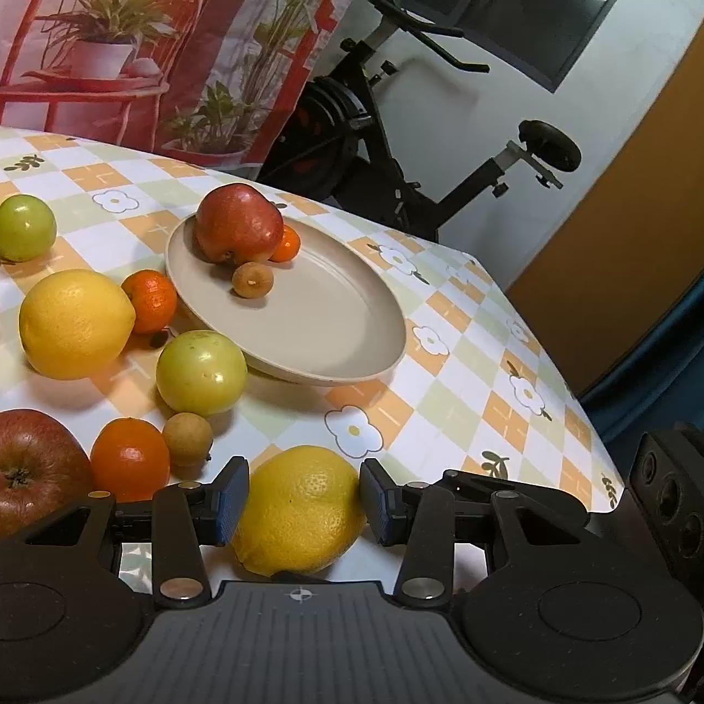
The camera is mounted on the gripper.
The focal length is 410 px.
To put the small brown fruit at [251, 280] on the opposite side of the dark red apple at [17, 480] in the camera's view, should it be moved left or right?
left
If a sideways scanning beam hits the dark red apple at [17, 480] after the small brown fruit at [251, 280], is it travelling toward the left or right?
left
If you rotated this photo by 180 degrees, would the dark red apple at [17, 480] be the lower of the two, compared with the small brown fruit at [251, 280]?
no
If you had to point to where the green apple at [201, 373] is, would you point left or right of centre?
left
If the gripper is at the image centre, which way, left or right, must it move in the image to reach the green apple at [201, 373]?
left
